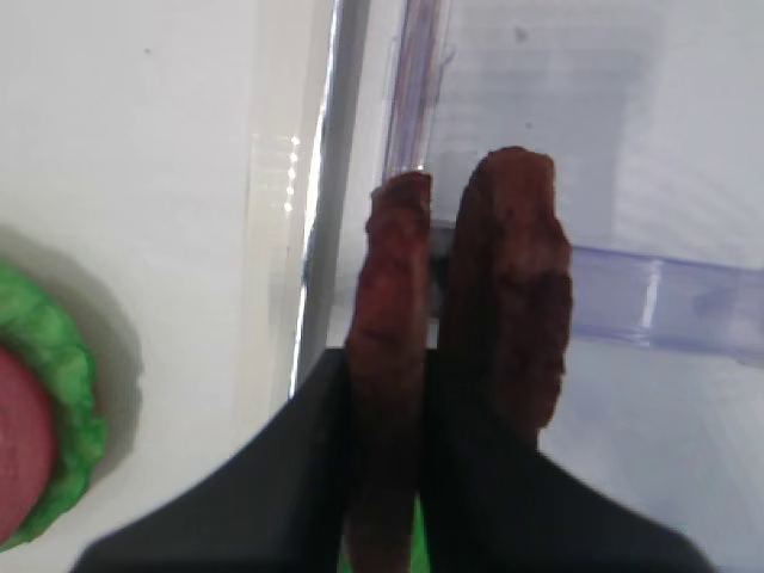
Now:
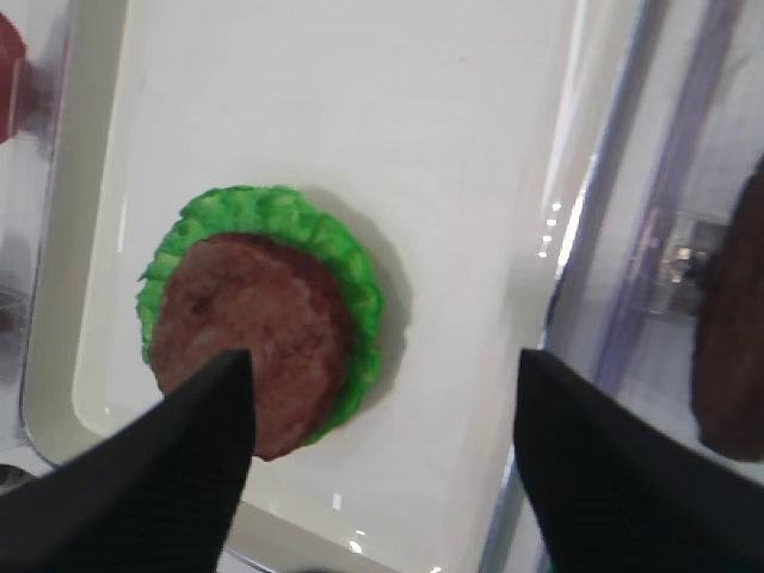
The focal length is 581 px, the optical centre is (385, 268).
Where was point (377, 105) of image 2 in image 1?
[49, 113]
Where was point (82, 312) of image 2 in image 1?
out of view
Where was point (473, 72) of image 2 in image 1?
[166, 70]
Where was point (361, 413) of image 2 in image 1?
[99, 482]
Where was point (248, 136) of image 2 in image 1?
out of view
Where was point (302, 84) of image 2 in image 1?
out of view
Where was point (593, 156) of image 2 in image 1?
[318, 166]
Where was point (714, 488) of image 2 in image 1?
on the gripper
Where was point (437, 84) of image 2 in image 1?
[123, 85]
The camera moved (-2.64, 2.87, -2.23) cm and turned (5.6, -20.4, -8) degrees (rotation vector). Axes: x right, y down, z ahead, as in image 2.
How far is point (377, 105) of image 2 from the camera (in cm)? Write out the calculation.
Match in image 1: (49, 113)
Lens distortion: small
Corrected for the turn = (49, 113) rotated by (-5.6, 20.4, 8) degrees = (307, 161)
Parallax in x = 307 − 377 = -70 px
Pixels from centre = 307 − 385 = -78 px
Depth = (focal length × move right − pixels from centre × move ahead) ÷ parallax = (581 × (-2.64) − (-78) × (-2.23)) ÷ (-70) = (-1533.84 − 173.94) ÷ (-70) = -1707.78 ÷ (-70) = 24.4 cm
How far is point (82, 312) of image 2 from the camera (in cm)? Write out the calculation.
Match in image 1: out of view, so can't triangulate
Estimated depth ≈ 33.0 cm
